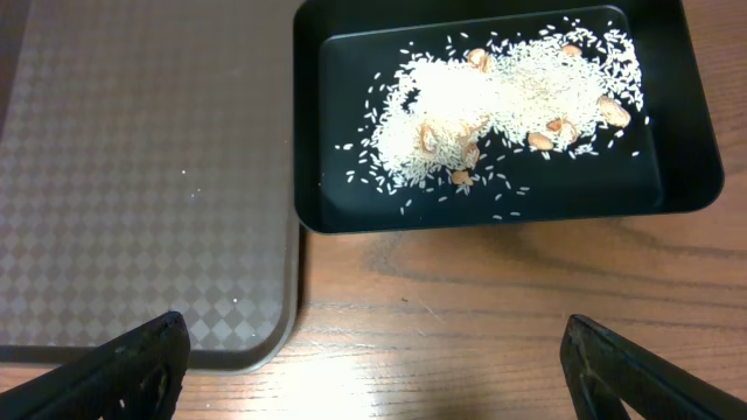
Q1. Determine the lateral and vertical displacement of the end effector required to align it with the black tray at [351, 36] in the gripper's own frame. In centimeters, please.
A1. It's 1.7 cm to the left and 7.1 cm up.

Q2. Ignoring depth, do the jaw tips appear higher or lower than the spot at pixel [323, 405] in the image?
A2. The jaw tips are higher in the image.

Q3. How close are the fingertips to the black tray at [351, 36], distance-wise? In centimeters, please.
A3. About 28.9 cm from the black tray at [351, 36].

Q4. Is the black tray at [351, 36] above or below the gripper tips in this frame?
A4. The black tray at [351, 36] appears above the gripper tips in the frame.

